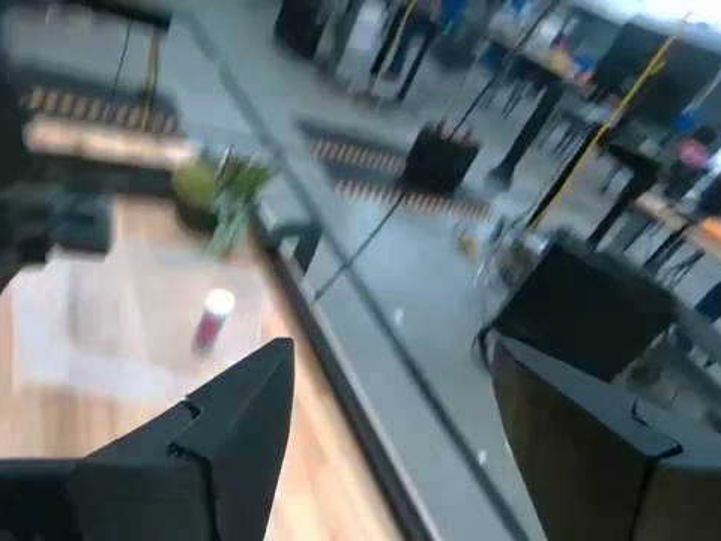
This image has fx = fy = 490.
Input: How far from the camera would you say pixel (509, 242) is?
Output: Maybe 327.8 cm.
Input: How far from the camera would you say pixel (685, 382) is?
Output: Maybe 250.0 cm.
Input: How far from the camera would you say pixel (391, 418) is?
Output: Maybe 175.3 cm.
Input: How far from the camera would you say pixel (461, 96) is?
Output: Maybe 542.8 cm.
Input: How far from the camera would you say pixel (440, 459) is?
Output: Maybe 170.0 cm.
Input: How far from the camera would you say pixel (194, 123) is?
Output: Maybe 292.3 cm.
